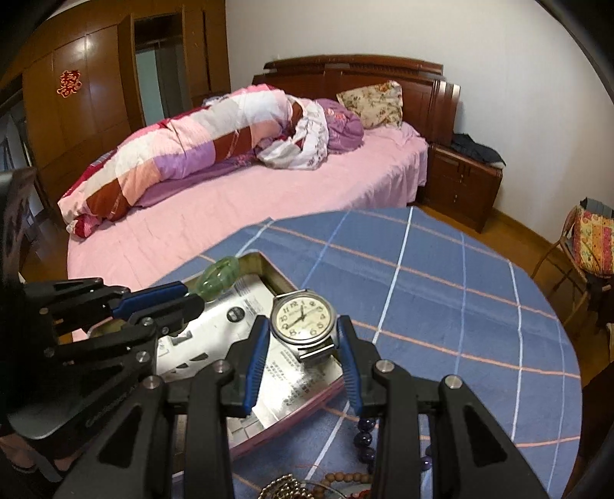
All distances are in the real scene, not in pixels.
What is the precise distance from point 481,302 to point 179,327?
303 millimetres

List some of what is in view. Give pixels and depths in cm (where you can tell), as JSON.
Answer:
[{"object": "blue checked tablecloth", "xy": [441, 292], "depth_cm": 23.4}, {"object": "pearl strand", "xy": [284, 489]}, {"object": "silver wristwatch", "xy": [303, 321], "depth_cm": 11.6}, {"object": "tin", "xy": [276, 282]}]

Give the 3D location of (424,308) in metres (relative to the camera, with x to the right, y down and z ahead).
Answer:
(0.133, 0.049, 0.223)

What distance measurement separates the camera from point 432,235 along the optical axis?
0.298 m

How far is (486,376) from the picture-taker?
0.157 metres

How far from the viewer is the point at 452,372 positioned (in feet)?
0.555

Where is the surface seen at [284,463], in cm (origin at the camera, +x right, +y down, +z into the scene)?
(-1.1, 15.2, 12.9)

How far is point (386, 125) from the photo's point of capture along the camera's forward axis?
1.241 meters

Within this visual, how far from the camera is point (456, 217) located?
1.324m

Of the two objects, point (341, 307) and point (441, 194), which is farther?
point (441, 194)

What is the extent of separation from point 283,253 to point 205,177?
0.699m

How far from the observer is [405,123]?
4.210 feet

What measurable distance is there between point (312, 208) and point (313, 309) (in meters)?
0.561

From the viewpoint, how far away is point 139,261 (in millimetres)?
507

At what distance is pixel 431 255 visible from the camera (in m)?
0.272

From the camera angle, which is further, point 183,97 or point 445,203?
point 183,97

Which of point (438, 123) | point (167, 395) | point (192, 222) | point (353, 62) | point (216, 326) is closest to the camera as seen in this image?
point (167, 395)

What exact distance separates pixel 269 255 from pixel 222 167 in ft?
2.338
